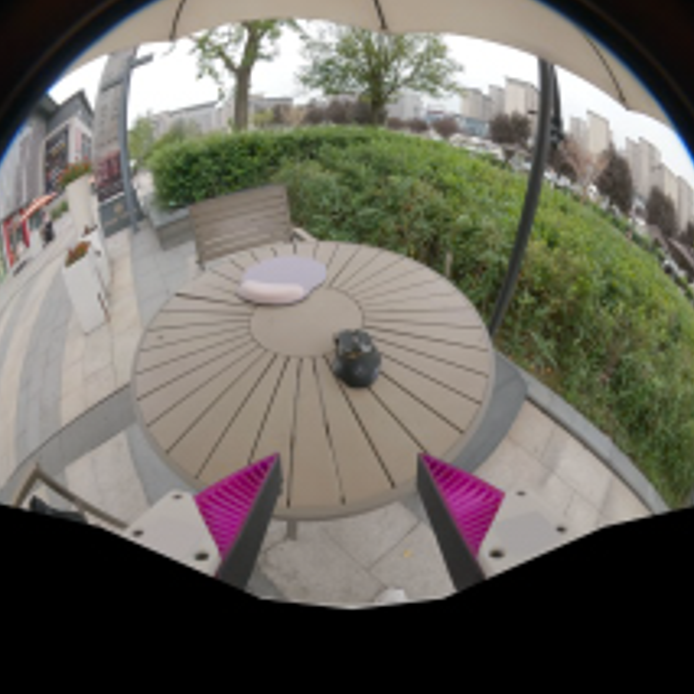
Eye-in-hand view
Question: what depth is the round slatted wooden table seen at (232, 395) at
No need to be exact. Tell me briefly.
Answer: Around 46 cm.

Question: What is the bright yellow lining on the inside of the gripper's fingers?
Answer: The ribbed lining on the gripper's fingers is magenta, not yellow.

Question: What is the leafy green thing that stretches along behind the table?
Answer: A hedge

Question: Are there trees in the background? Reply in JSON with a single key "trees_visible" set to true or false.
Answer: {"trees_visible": true}

